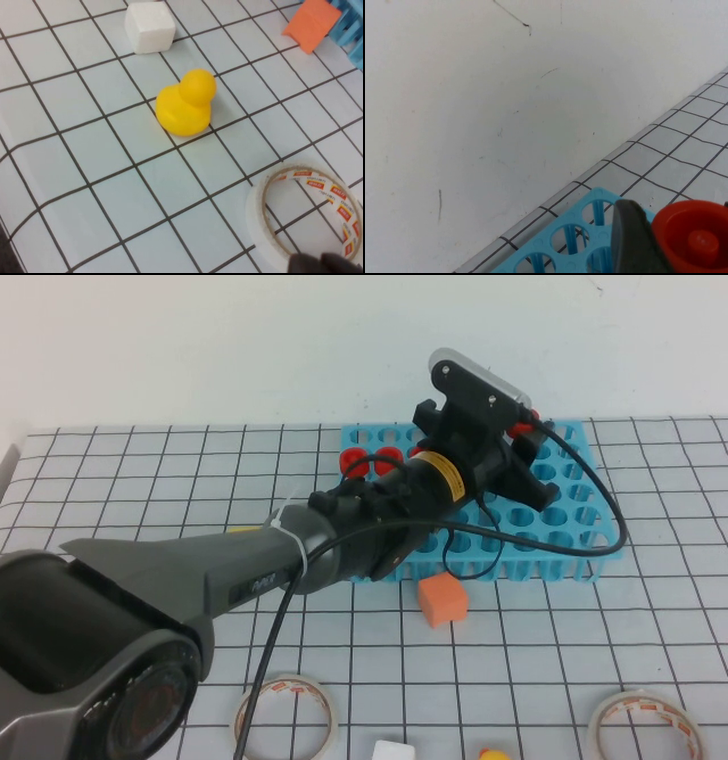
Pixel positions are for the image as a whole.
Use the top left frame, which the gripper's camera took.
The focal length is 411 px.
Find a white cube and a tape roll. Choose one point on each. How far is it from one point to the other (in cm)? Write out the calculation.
White cube: pixel (149, 28), depth: about 35.5 cm
Tape roll: pixel (298, 174), depth: about 33.7 cm
Offset in the image plane: about 17.4 cm
Depth offset = 35.5 - 33.7 = 1.8 cm
Straight-line distance = sqrt(offset in the image plane^2 + depth offset^2) = sqrt(17.4^2 + 1.8^2) = 17.5 cm
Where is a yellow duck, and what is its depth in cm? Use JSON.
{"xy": [187, 105], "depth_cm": 32.6}
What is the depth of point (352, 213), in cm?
32.9
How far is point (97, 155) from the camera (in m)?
0.316
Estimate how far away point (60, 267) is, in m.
0.277
